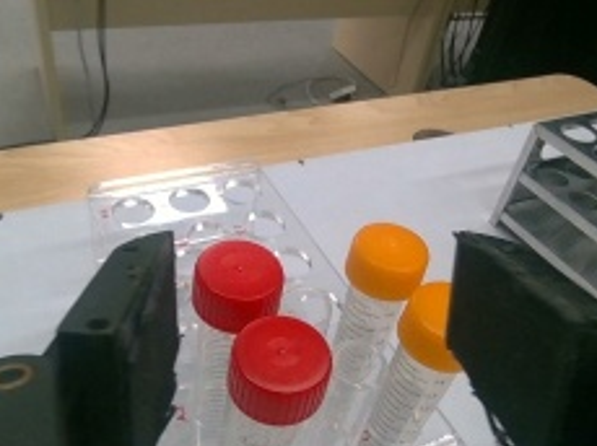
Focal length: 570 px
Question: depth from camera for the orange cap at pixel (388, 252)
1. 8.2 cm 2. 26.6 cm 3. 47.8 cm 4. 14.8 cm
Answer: 4

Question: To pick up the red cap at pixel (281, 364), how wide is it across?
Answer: 1.9 cm.

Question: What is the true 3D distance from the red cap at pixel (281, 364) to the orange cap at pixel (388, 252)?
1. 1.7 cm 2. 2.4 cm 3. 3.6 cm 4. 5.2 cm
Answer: 4

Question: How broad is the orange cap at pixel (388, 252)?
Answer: 1.9 cm.

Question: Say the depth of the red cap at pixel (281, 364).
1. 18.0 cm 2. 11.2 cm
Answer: 2

